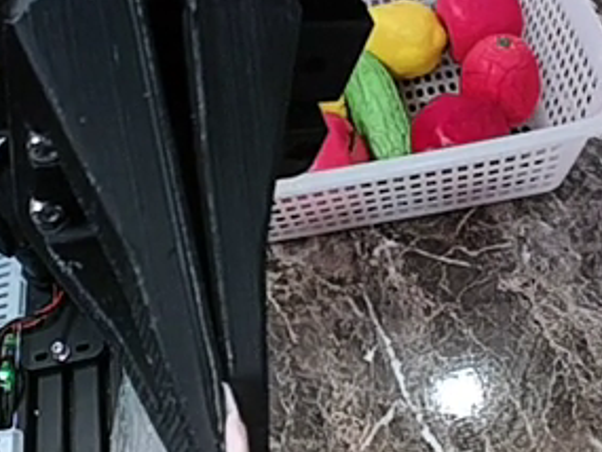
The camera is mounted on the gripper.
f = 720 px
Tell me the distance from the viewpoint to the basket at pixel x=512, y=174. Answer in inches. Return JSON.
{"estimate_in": 18.5}
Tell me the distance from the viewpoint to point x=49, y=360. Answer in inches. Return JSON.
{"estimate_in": 20.0}
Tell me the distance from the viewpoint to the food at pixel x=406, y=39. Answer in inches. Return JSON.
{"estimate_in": 22.2}
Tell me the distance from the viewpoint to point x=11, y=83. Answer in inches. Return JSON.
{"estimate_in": 4.4}
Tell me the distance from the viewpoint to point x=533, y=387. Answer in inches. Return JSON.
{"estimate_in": 17.1}
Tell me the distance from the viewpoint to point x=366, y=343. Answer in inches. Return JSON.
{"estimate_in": 18.9}
